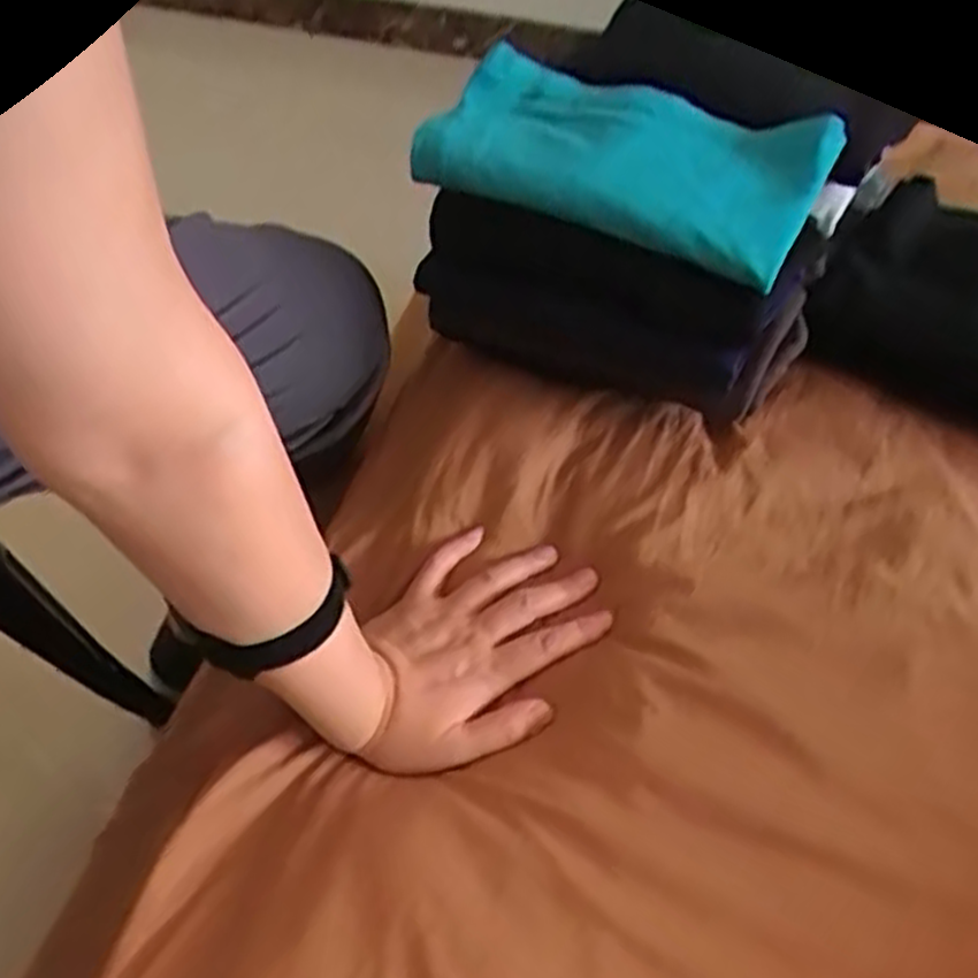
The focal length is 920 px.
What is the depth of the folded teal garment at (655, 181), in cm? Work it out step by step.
Opposite edges: (419, 124), (794, 245)
True span ≈ 24.9 cm
Span in pixels = √((794 − 419)² + (245 − 124)²) = 394 px
Distance from the camera = focal length × true span / span in pixels = 920 × 24.9 / 394 = 58.1 cm
